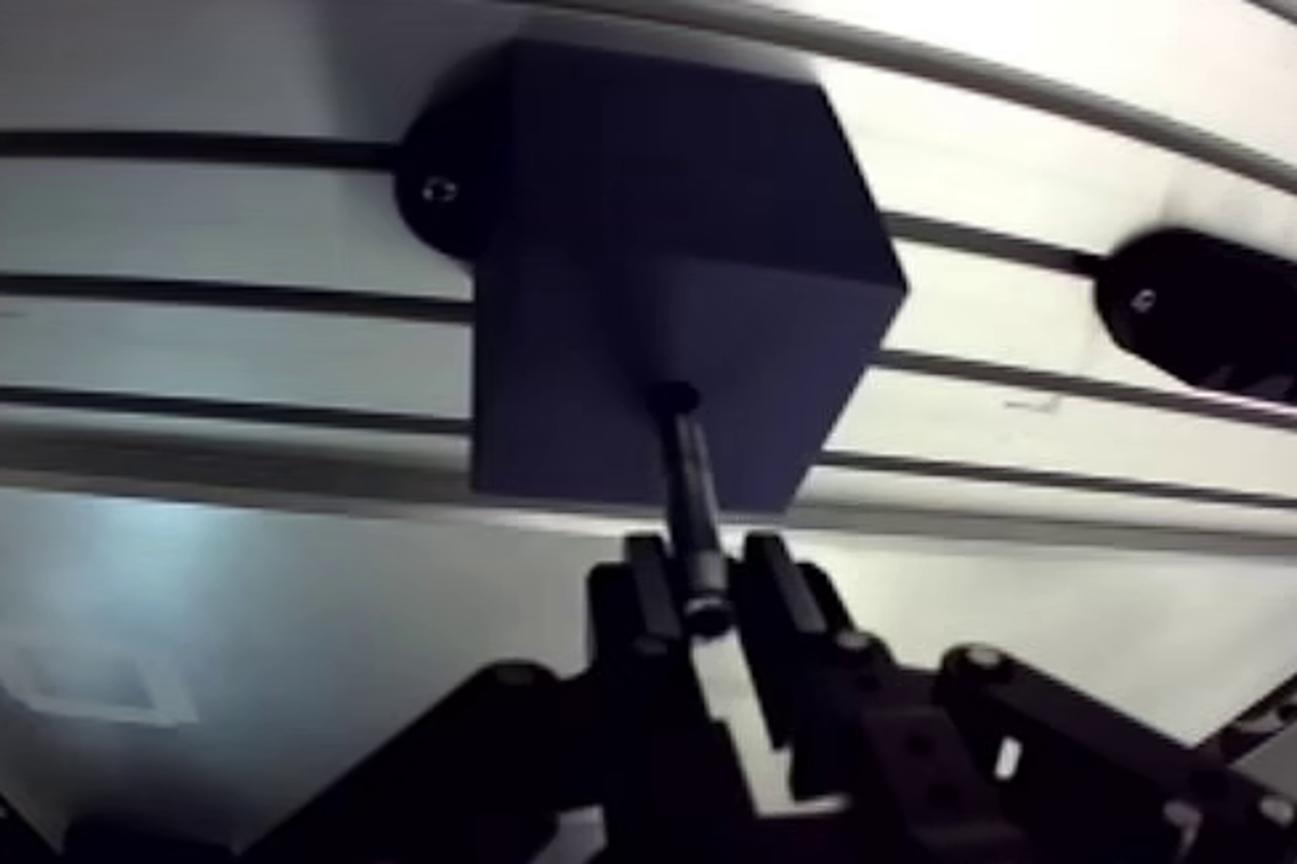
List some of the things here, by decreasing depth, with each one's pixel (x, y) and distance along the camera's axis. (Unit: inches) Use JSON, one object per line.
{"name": "black plastic part", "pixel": [450, 163], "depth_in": 8.8}
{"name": "dark blue box", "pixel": [718, 232], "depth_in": 7.0}

